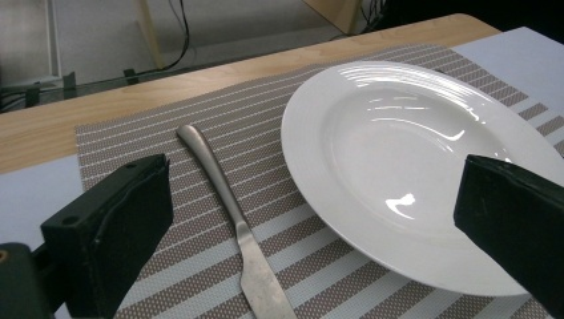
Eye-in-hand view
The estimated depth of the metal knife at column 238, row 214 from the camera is 7.7 inches.
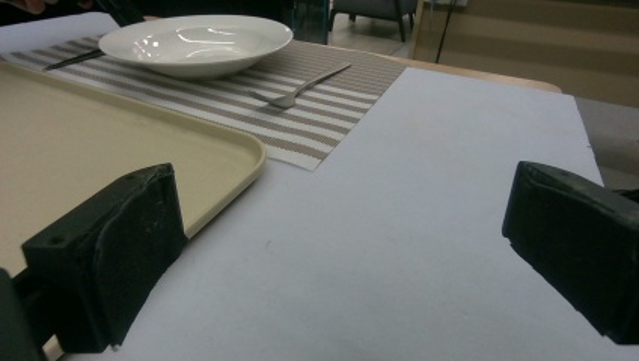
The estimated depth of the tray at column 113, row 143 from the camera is 9.9 inches.
